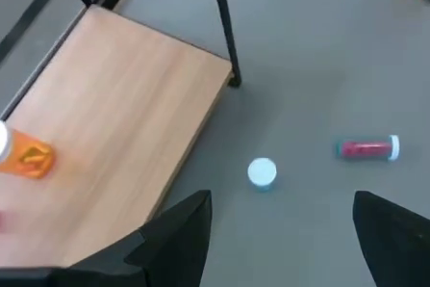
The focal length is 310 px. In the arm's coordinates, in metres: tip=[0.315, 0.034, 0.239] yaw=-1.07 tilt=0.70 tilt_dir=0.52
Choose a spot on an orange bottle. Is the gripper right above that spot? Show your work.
Orange bottle: pixel (10, 153)
Going straight down, the gripper lands at: (270, 243)
Gap right in the image ≈ -0.223 m
Gap up in the image ≈ 0.068 m
Image right, in the arm's axes = (cos(yaw), sin(yaw)) = (cos(-1.07), sin(-1.07)) = (0.480, -0.877)
Image up, in the arm's axes = (-sin(yaw), cos(yaw)) = (0.877, 0.480)
Move = gap right × image right + gap up × image up = -0.223 × (0.480, -0.877) + 0.068 × (0.877, 0.480) = (-0.047, 0.228) m
Goal = tip + move = (0.315, 0.034) + (-0.047, 0.228) = (0.268, 0.262) m
Length of the move = √((-0.047)² + 0.228²) = 0.233 m
Lined up (within 0.02 m)? 0.233 ≥ 0.02, so no
